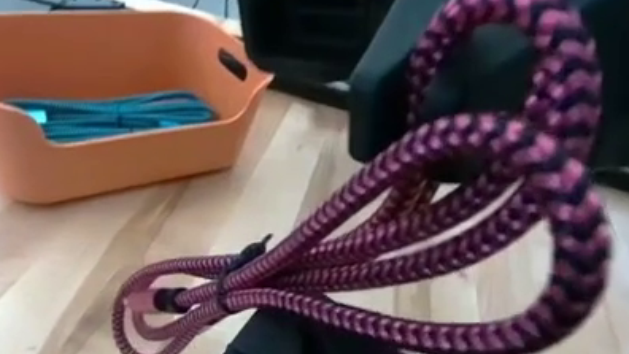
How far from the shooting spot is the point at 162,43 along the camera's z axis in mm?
437

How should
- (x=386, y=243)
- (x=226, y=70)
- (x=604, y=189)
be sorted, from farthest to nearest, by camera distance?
(x=604, y=189), (x=226, y=70), (x=386, y=243)

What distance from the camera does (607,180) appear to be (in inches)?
21.17

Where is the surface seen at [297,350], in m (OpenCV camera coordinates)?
(-0.003, 0.026, 0.075)

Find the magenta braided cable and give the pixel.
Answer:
[440,246]

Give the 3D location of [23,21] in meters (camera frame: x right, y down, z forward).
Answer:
(-0.207, -0.111, 0.352)

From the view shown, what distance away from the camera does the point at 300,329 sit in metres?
0.084

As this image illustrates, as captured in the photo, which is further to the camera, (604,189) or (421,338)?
(604,189)

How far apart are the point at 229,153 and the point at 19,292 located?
176mm

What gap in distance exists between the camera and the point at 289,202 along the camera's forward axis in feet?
1.266

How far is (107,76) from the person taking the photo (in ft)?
1.365

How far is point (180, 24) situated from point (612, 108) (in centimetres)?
40.8

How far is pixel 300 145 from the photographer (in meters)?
0.459

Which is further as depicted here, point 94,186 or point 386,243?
point 94,186

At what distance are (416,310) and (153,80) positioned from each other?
0.292 meters

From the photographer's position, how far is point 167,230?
0.325m

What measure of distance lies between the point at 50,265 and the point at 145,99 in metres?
0.188

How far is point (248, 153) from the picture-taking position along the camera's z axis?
428mm
